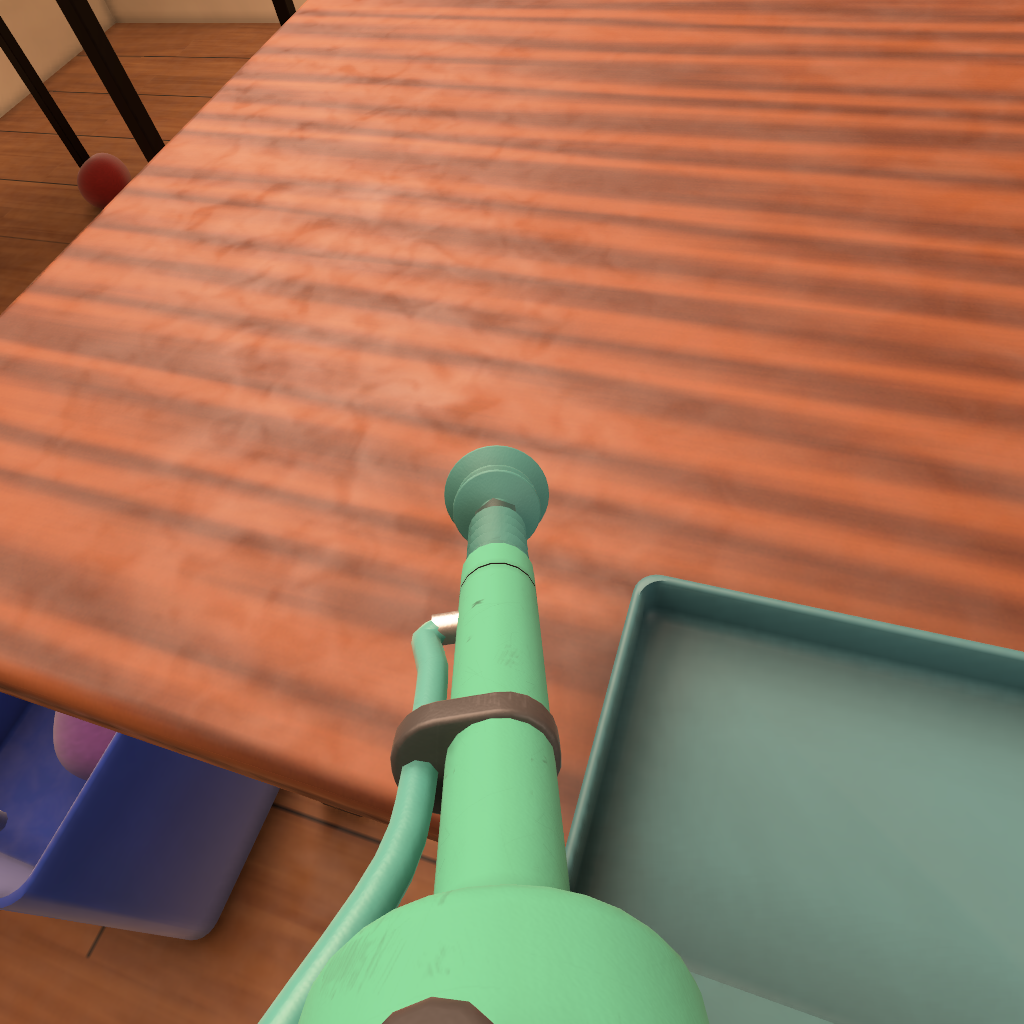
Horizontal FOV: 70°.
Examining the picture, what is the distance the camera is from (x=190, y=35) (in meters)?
2.551

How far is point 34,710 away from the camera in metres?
1.141

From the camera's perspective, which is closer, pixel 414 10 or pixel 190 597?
pixel 190 597

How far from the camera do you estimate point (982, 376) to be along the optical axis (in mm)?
374

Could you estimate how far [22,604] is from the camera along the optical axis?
0.374 m

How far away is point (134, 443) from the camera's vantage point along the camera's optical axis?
42.9 centimetres

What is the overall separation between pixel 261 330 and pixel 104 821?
544 millimetres

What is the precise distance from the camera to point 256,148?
0.603 meters

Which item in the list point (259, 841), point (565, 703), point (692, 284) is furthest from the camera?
point (259, 841)

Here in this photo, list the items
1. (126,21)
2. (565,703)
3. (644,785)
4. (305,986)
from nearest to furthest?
(305,986) → (644,785) → (565,703) → (126,21)

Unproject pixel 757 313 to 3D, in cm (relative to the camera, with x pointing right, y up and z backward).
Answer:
(14.1, 11.4, -42.0)

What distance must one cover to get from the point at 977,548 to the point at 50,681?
16.87 inches

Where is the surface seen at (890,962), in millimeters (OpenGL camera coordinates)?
(124, -147, -240)

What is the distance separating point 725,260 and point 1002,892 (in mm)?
349

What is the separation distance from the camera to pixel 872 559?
326mm

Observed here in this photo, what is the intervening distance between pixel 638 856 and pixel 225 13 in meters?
3.111

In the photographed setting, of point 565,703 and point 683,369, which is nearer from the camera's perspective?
point 565,703

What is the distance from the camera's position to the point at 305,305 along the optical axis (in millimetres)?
479

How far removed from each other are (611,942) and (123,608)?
1.175 feet

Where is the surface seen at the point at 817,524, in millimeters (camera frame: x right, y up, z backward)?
(141, -6, -339)

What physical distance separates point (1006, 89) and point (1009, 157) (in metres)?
0.083

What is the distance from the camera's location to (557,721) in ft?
0.997

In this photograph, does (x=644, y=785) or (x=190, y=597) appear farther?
(x=190, y=597)
